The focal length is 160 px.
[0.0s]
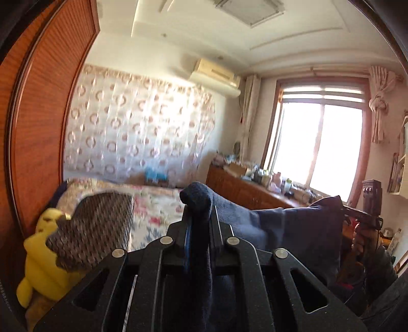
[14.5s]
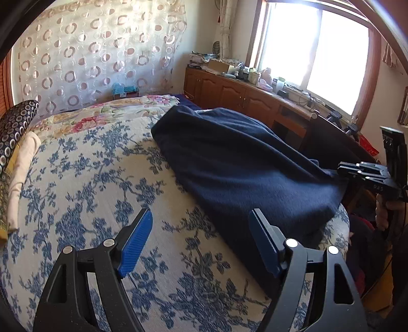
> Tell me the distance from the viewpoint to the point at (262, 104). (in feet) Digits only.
4.0
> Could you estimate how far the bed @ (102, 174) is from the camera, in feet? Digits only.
0.7
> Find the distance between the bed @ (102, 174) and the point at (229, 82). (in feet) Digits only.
5.2
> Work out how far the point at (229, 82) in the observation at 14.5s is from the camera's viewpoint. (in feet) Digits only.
4.7
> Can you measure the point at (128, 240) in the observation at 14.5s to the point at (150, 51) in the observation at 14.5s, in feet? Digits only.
7.0
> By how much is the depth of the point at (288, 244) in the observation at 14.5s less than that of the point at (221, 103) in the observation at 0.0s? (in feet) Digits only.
7.7
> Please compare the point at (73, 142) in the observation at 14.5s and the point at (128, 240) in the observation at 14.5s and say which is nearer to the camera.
point at (128, 240) in the observation at 14.5s
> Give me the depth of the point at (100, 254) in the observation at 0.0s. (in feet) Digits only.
0.8
